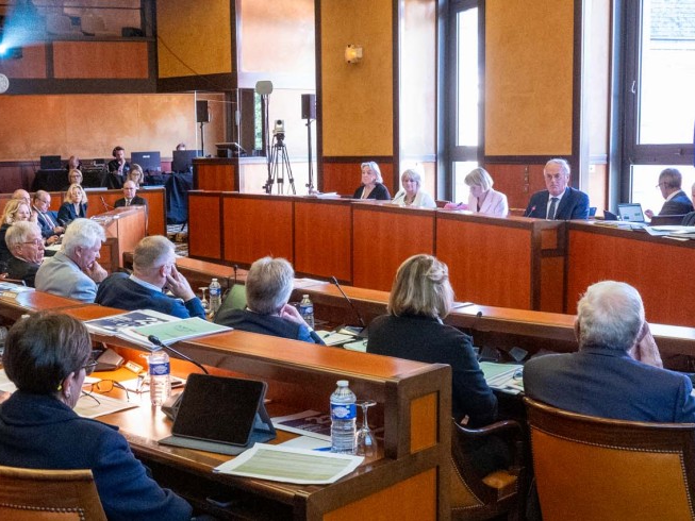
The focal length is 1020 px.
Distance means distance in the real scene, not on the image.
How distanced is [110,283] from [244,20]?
1187cm

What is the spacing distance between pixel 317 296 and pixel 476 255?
279 centimetres

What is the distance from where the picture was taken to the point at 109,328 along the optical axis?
3429 millimetres

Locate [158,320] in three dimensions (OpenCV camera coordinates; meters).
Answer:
(-0.66, 0.21, 3.53)

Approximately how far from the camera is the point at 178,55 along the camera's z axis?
1664 centimetres

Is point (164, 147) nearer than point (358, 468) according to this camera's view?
No

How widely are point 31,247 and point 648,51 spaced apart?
6.00 m

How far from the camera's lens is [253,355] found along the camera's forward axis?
2.90 meters

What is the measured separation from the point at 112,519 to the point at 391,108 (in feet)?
33.1

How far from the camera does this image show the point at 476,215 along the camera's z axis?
756cm

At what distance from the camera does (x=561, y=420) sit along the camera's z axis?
2820 mm

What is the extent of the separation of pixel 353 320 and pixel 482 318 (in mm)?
1002

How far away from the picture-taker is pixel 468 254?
300 inches

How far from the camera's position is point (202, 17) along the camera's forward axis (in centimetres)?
1605

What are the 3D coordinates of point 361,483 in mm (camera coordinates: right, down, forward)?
(32, 551, 2540)

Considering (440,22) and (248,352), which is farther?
(440,22)

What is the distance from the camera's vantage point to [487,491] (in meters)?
3.35

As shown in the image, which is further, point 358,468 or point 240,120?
point 240,120

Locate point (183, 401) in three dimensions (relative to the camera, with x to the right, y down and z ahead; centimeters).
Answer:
(-47, 41, 291)

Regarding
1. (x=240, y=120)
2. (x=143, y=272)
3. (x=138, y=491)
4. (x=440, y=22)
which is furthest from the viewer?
(x=240, y=120)

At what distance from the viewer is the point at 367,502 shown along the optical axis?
2578 mm

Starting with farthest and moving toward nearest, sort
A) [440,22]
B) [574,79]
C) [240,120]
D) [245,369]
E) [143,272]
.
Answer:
[240,120]
[440,22]
[574,79]
[143,272]
[245,369]

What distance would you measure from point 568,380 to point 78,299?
110 inches
